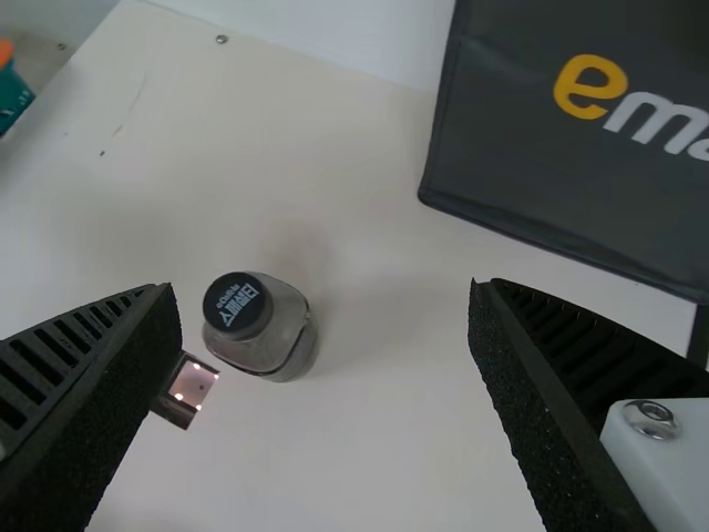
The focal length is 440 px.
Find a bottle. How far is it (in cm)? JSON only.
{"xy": [259, 327], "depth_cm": 26.5}
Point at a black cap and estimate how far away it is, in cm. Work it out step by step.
Pixel: (237, 305)
Opposite edges: (213, 282), (260, 329)
Span in pixels = √((260 − 213)² + (329 − 282)²) = 66 px
Physical span ≈ 4.2 cm
Depth = focal length × physical span / span in pixels = 440 × 4.2 / 66 = 28.0 cm
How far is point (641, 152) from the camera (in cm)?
26.9
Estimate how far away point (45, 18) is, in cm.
58.9
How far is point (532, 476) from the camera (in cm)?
7.8
